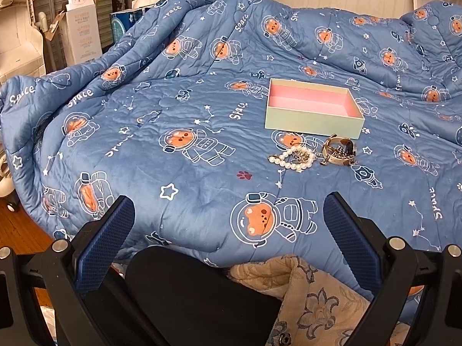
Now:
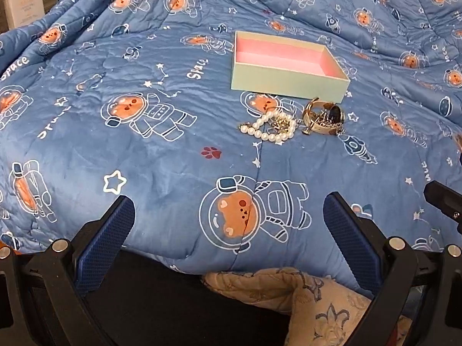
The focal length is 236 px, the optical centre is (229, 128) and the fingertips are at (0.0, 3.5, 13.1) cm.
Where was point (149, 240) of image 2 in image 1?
[191, 235]
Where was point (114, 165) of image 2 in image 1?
[169, 180]
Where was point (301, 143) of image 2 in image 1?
[317, 171]
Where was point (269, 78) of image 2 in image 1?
[296, 119]
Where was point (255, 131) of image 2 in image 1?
[280, 161]
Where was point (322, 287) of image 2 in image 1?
[316, 273]
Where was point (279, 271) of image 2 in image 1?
[283, 257]
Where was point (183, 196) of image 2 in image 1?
[220, 204]
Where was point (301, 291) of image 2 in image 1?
[296, 269]
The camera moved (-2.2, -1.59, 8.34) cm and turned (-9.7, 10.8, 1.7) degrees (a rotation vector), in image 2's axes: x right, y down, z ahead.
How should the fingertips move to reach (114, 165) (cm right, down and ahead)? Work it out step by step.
Same point in image 1: (169, 180)
Lens distortion: significant, but it mostly cancels in the depth
Corrected for the turn = (169, 180) rotated by (9.7, -10.8, -1.7) degrees = (122, 144)
Parallax in y = 144 − 165 = -21 px
Pixels from centre = 144 − 128 = 16 px
Depth = (focal length × move down − pixels from centre × move ahead) / parallax = (236 × (-1.59) − 16 × 8.34) / (-21) = (-375.24 − 133.44) / (-21) = -508.68 / (-21) = 24.2 cm
Right of the camera ≈ -13.1 cm
Down from the camera ≈ 4.2 cm
Offset = (right, down, depth) − fingertips = (-13.1, 4.2, 24.2) − (0.0, 3.5, 13.1) = (-13.1, 0.7, 11.1) cm
Between the fingers? no
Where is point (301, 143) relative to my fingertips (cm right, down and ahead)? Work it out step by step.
Same point in image 1: (317, 171)
Lens distortion: too large to triangulate
Depth ≈ 30.1 cm
Right of the camera ≈ 9.4 cm
Down from the camera ≈ 2.0 cm
Offset = (right, down, depth) − fingertips = (9.4, 2.0, 30.1) − (0.0, 3.5, 13.1) = (9.4, -1.5, 17.0) cm
Between the fingers? no
